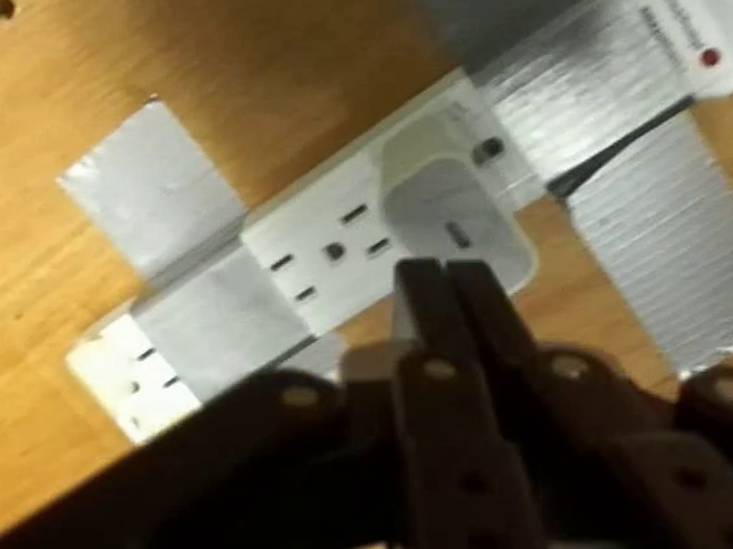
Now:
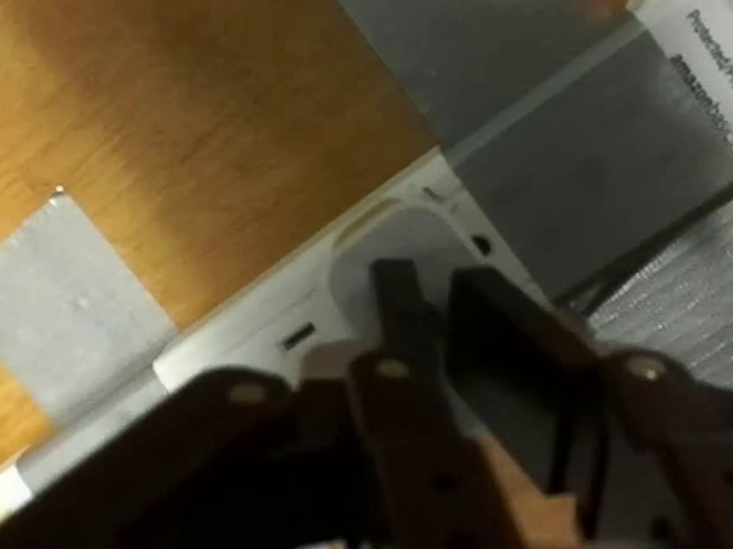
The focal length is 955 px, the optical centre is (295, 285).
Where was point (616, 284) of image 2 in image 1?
[589, 173]
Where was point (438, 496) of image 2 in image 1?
on the gripper
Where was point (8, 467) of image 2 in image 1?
[121, 316]
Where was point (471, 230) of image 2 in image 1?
[486, 137]
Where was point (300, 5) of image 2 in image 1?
out of view
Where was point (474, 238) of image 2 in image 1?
[489, 141]
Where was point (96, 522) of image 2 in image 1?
on the gripper
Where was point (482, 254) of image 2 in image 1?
[494, 153]
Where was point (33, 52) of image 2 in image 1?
out of view
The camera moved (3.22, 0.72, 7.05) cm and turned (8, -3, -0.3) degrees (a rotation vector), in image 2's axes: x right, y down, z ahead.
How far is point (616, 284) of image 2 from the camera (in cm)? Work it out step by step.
Match in image 1: (589, 173)
Lens distortion: small
With the camera's turn undone = (589, 173) rotated by (-8, 3, 0.3) degrees = (643, 308)
Shift in x = 643 − 616 = 27 px
Pixels from centre = 643 − 295 = 348 px
Depth = (focal length × move right − pixels from centre × move ahead) / shift = (955 × 3.22 − 348 × 7.05) / 27 = (3075.1 − 2453.4) / 27 = 621.7 / 27 = 23.0 cm
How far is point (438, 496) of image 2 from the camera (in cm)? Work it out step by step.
Match in image 1: it moves with the camera, so can't triangulate
Estimated depth ≈ 9.4 cm
